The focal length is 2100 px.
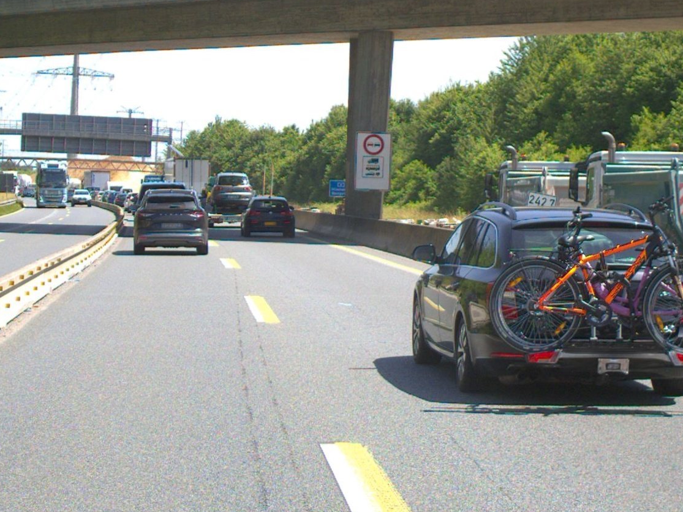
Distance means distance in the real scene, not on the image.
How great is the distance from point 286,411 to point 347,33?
63778 millimetres

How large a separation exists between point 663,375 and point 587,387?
37.8 inches

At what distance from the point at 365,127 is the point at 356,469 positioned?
67037 mm

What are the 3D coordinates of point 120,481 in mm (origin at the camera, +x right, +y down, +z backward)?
(-1157, 1175, -10970)

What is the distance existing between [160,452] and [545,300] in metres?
3.48

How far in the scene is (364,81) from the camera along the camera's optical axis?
78.8 metres

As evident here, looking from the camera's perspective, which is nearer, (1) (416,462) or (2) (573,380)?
(1) (416,462)

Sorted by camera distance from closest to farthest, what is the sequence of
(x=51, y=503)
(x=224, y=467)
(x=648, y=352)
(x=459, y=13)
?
(x=51, y=503), (x=224, y=467), (x=648, y=352), (x=459, y=13)

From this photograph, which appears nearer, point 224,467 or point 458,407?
point 224,467

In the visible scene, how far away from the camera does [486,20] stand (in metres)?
69.7

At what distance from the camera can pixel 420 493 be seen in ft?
34.8

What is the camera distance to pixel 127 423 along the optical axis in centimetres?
1363

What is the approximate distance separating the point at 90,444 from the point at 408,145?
5947cm

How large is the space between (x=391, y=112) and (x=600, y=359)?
60.9 metres

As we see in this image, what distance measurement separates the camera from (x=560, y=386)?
14707mm

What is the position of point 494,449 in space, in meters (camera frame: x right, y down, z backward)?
(0.91, 1.15, -12.59)

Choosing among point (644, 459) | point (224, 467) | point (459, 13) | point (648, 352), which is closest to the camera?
point (224, 467)

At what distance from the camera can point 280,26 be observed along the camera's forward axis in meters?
78.3

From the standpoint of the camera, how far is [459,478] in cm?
1130

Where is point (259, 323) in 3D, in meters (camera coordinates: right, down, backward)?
(-0.94, 0.77, -24.12)

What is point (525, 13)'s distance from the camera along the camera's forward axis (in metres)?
68.3

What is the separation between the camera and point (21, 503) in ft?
33.1
